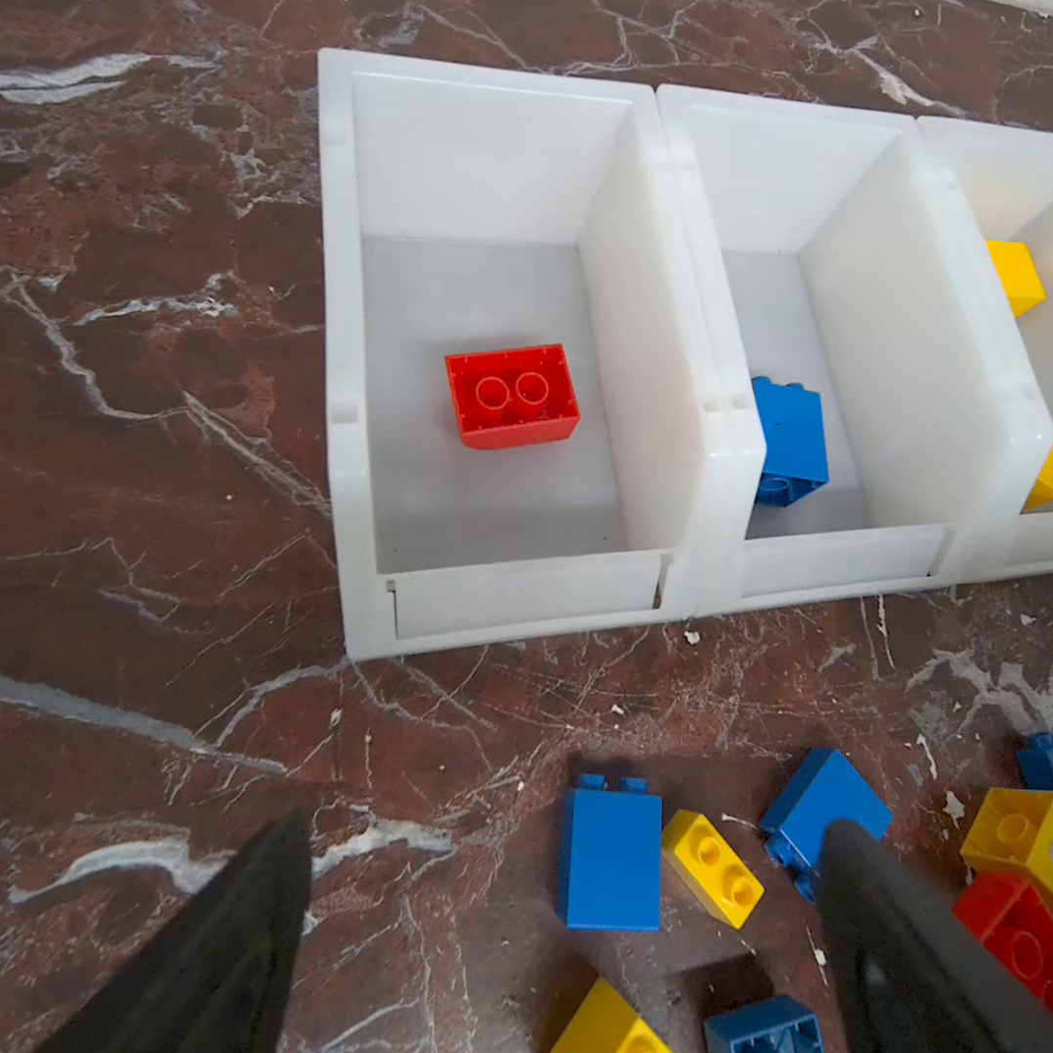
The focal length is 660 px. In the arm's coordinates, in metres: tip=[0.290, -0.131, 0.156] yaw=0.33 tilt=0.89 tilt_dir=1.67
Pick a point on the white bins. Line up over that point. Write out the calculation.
White bins: pixel (338, 354)
Going straight down, the gripper lands at: (448, 807)
Offset right in the picture ≈ -0.045 m
Offset up in the picture ≈ 0.113 m
Picture right, in the arm's axes = (cos(yaw), sin(yaw)) = (cos(0.33), sin(0.33)) = (0.946, 0.324)
Picture up, in the arm's axes = (-sin(yaw), cos(yaw)) = (-0.324, 0.946)
Move = offset right × picture right + offset up × picture up = -0.045 × (0.946, 0.324) + 0.113 × (-0.324, 0.946) = (-0.079, 0.092) m
Target = tip + move = (0.290, -0.131) + (-0.079, 0.092) = (0.211, -0.039) m
Length of the move = √((-0.079)² + 0.092²) = 0.121 m
Lined up to begin with (within 0.02 m)? 0.121 ≥ 0.02, so no
